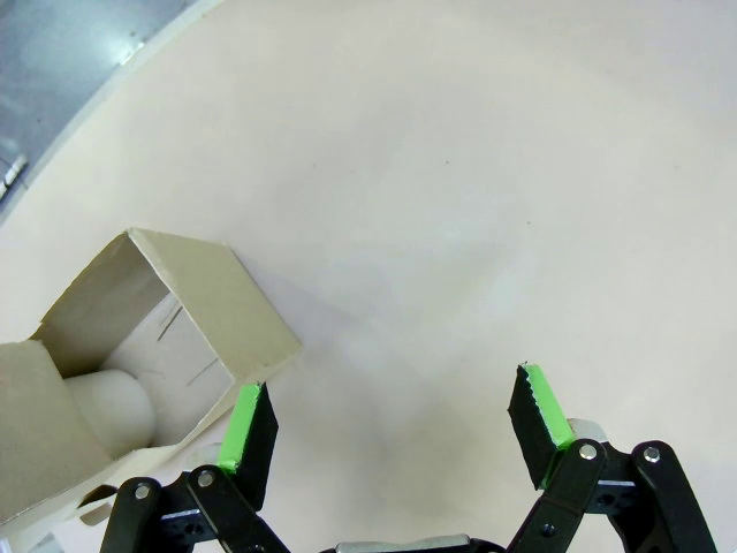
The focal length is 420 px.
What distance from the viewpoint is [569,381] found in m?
0.22

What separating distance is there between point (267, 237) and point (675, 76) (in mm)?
309

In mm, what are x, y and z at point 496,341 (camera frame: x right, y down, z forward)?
(73, 33, 228)

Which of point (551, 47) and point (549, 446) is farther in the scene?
point (551, 47)

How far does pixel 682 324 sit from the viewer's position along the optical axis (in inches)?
8.31

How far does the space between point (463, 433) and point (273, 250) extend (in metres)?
0.16

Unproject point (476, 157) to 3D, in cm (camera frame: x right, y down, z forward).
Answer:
(6.3, -7.4, 23.4)

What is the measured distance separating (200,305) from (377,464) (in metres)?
0.14

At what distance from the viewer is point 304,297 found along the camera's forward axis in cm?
24.4

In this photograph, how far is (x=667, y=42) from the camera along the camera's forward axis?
217 millimetres

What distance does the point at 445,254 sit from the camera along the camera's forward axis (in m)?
0.23

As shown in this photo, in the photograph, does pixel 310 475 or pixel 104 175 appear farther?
pixel 104 175

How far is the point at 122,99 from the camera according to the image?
0.894 ft

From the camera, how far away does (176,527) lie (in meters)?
0.08

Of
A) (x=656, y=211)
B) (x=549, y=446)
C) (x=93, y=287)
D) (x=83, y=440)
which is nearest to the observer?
(x=549, y=446)

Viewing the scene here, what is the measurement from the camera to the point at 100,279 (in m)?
0.18

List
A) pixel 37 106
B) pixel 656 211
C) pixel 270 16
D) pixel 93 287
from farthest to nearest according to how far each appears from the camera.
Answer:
pixel 37 106 > pixel 270 16 > pixel 656 211 > pixel 93 287

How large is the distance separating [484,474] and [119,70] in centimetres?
179.1

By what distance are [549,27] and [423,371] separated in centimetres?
24.4

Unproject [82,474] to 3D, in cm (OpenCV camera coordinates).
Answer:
(-12.7, 8.5, 14.1)

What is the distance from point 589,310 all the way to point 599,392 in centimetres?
5.0

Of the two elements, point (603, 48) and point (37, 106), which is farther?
point (37, 106)

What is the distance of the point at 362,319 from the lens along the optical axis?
0.784 feet
